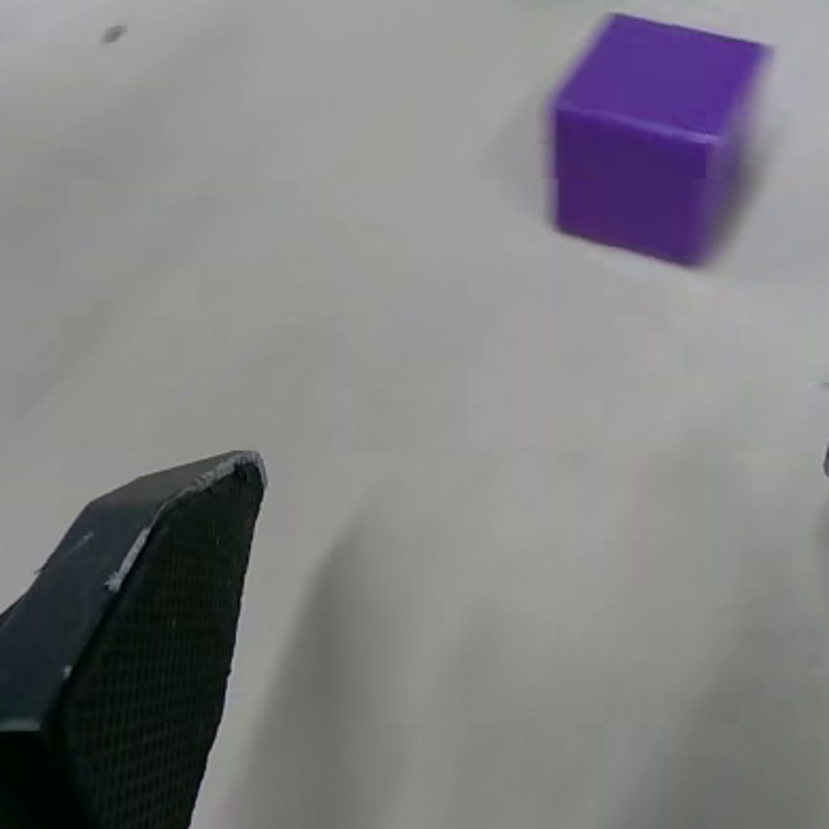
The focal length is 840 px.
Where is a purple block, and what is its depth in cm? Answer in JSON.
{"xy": [653, 107], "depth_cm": 13.8}
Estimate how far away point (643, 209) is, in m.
0.147
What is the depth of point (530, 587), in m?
0.120
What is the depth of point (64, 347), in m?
0.159
